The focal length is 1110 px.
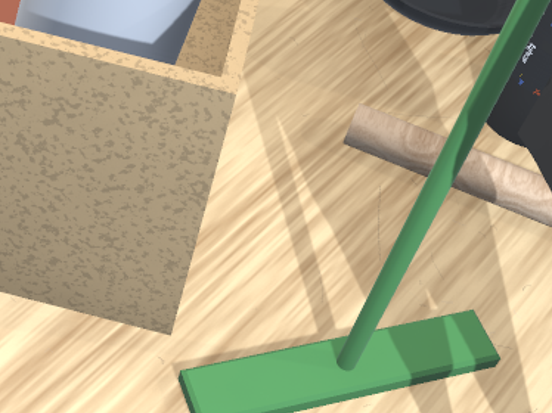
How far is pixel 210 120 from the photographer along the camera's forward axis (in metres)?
0.430

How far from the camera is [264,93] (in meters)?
0.667

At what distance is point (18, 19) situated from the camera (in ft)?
1.697

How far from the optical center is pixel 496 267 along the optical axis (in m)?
0.620

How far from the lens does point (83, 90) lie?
0.427 m

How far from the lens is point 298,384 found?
531mm

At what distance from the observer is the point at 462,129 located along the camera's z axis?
0.414m
